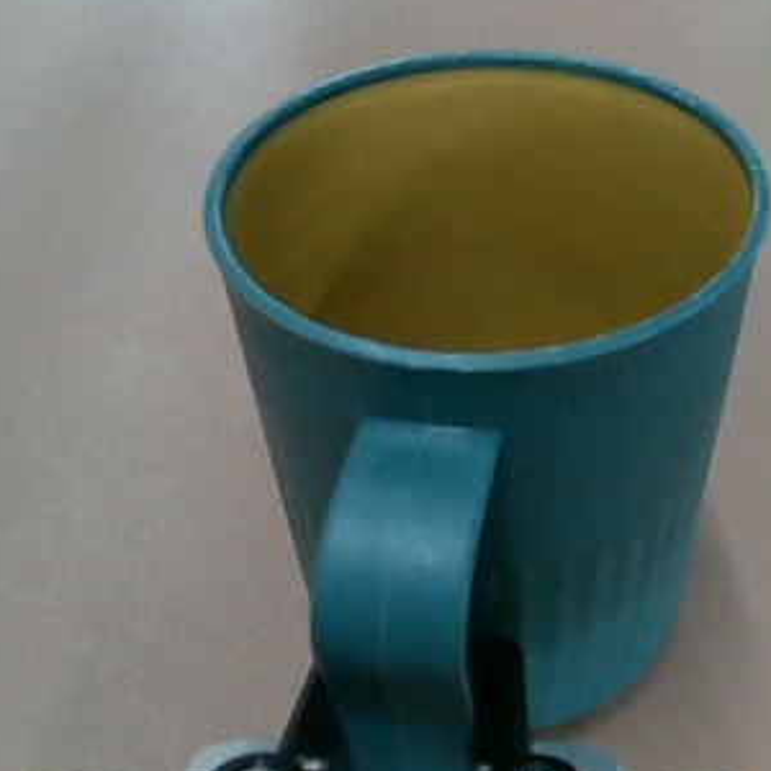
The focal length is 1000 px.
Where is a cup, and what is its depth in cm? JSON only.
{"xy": [487, 255], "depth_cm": 18.7}
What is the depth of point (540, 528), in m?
0.132
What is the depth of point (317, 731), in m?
0.132
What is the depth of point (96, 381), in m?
0.234
